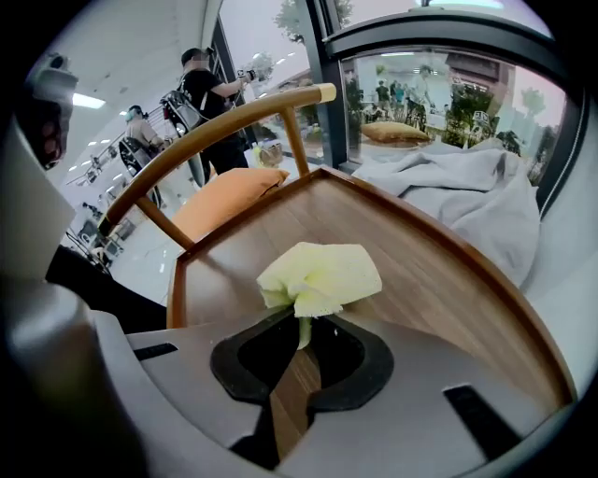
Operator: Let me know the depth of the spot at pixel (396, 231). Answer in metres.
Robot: 0.132 meters.
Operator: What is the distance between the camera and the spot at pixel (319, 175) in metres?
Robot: 0.224 meters.
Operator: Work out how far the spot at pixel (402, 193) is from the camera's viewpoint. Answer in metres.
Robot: 0.361 meters.
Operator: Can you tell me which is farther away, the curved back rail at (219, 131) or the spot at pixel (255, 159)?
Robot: The spot at pixel (255, 159).
